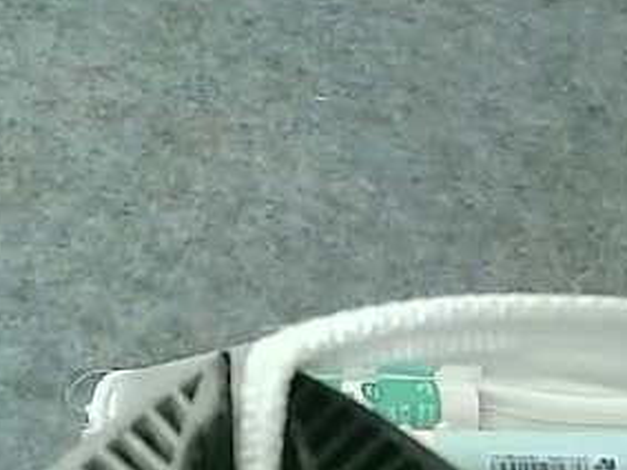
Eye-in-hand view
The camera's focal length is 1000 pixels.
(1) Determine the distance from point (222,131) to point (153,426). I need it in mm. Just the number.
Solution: 240
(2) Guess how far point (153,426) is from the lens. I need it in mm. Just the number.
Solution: 122
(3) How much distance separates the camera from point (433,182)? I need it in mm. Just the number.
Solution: 351
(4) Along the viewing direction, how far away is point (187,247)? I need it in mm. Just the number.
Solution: 331
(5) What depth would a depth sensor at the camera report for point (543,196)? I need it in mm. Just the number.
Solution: 354
